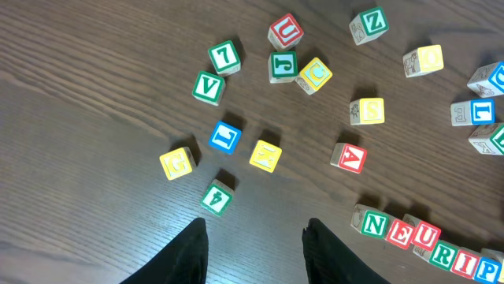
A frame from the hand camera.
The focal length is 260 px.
Question: If a loop walks image rows from top to bottom, which of the red-faced cube at (286, 32) or the yellow cube at (264, 158) does it hit last?
Answer: the yellow cube

Question: If y increases upward from the bottom of the image, is the y of the red-faced cube at (286, 32) minus the y of the yellow cube at (264, 158) positive or negative?
Answer: positive

